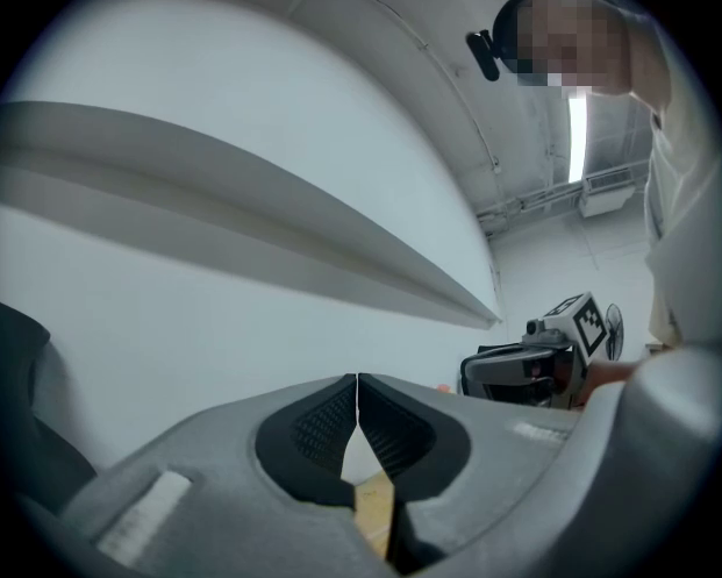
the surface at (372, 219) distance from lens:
15.5 inches
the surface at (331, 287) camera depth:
19.0 inches
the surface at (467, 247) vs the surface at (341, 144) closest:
The surface at (341, 144)
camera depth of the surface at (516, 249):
107.9 inches
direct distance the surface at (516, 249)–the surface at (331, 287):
155.6 inches
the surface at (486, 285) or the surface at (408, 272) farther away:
The surface at (486, 285)
